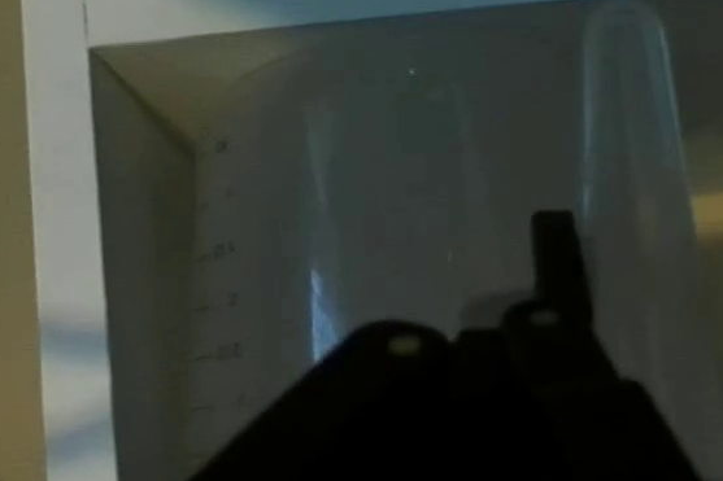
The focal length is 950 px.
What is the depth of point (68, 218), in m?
0.20
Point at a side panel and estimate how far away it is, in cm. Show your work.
Position in the image: (65, 193)
Endpoints: (28, 132), (93, 128)
Apparent span = √((93 − 28)² + (132 − 128)²) = 65 px
True span ≈ 1.3 cm
Distance = focal length × true span / apparent span = 950 × 1.3 / 65 = 19.0 cm
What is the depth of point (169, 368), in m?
0.23
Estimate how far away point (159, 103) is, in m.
0.24
